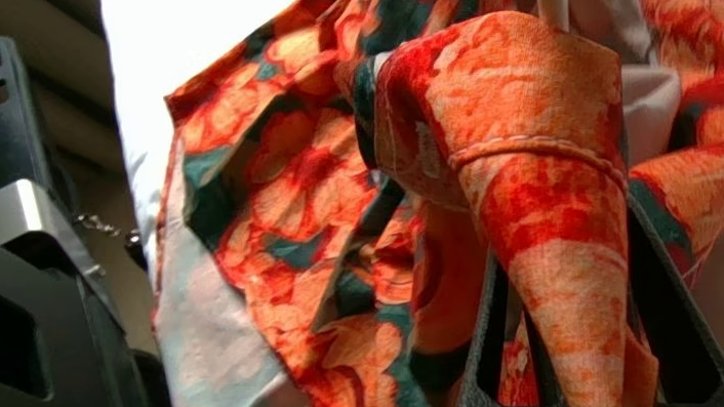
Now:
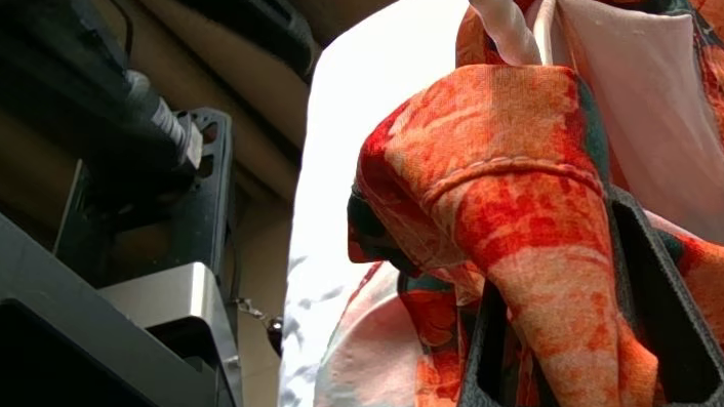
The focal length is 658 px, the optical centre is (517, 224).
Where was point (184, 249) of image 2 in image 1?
[1, 173]
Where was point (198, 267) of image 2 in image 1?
[23, 184]
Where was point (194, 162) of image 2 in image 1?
out of view
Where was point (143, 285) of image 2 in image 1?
out of view
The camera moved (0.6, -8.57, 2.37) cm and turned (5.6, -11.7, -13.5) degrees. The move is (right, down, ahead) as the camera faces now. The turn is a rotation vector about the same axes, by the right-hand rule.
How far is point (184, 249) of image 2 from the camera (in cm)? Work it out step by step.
In image 1: (1, 173)
Lens distortion: small
Without the rotation = (1, 173) rotated by (-5.6, 11.7, 13.5) degrees = (208, 150)
Parallax in y = 150 - 249 = -99 px
Pixels from centre = 150 - 224 = -74 px
Depth = (focal length * move down - pixels from centre * move ahead) / parallax = (658 * (-8.57) - (-74) * 2.37) / (-99) = (-5639.06 - (-175.38)) / (-99) = -5463.68 / (-99) = 55.2 cm
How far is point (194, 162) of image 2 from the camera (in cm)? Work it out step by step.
In image 1: out of view, so can't triangulate
Depth by eye: about 60.5 cm
